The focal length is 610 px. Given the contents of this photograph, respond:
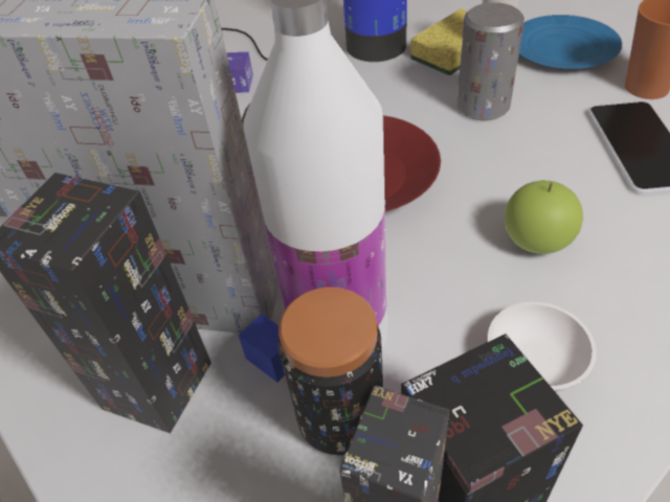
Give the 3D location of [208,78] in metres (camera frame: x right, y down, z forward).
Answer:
(-0.079, -0.108, 0.382)

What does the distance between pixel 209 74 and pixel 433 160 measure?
0.35m

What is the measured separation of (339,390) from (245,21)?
0.75 meters

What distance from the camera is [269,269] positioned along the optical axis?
1.812 ft

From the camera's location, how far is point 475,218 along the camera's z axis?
639mm

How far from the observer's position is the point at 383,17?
0.81m

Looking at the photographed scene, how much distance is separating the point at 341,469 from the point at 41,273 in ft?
0.72

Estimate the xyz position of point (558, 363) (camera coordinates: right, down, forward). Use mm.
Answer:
(187, 94, 511)

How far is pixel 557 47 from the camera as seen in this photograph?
844 mm

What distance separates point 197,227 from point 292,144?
0.14 metres

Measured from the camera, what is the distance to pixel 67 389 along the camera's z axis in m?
0.54

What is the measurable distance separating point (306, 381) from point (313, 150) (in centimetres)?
15.0

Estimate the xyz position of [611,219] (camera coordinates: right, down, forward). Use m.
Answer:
(0.283, -0.033, 0.623)

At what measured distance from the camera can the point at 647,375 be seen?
1.645ft

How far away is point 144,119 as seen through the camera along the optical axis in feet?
1.28

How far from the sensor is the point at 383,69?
0.85 metres

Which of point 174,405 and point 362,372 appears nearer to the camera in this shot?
point 362,372

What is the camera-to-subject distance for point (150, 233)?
1.351ft

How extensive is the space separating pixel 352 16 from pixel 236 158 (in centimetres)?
46.8
